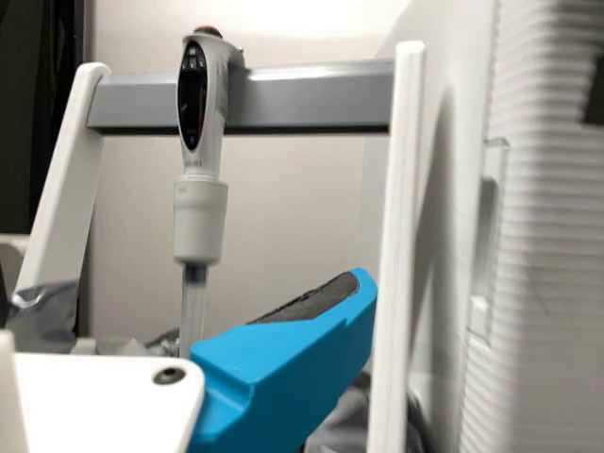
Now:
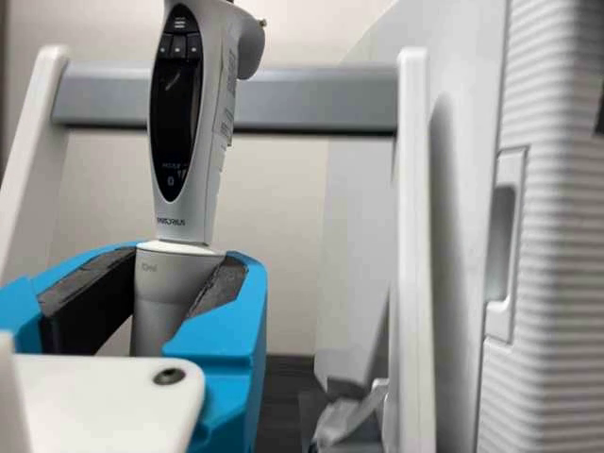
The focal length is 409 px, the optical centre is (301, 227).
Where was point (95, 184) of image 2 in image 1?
[164, 178]
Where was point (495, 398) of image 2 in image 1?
[476, 396]
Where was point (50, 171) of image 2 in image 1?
[87, 170]
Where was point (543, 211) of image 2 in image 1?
[519, 206]
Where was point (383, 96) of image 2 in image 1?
[378, 90]
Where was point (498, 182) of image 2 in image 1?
[484, 175]
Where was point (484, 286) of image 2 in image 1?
[471, 279]
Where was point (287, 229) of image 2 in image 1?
[337, 221]
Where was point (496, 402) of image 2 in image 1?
[476, 400]
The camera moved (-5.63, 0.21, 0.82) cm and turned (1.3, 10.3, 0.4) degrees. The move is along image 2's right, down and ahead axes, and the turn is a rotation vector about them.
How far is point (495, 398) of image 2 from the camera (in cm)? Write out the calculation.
Same point in image 1: (476, 396)
Lens distortion: small
With the camera's turn undone = (476, 396) rotated by (-1.3, -10.3, -0.4) degrees = (397, 396)
Shift in x = 397 − 495 = -98 px
Pixels from centre = 397 − 301 = 96 px
Depth = (focal length × move right − pixels from centre × move ahead) ÷ shift = (409 × (-5.63) − 96 × 0.82) ÷ (-98) = (-2302.67 − 78.72) ÷ (-98) = -2381.39 ÷ (-98) = 24.3 cm
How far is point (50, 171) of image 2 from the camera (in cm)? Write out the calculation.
Same point in image 1: (87, 170)
Lens distortion: small
With the camera's turn undone = (87, 170) rotated by (-1.3, -10.3, -0.4) degrees = (-17, 175)
Shift in x = -17 − 50 = -67 px
Pixels from centre = -17 − 301 = -318 px
Depth = (focal length × move right − pixels from centre × move ahead) ÷ shift = (409 × (-5.63) − (-318) × 0.82) ÷ (-67) = (-2302.67 − (-260.76)) ÷ (-67) = -2041.91 ÷ (-67) = 30.5 cm
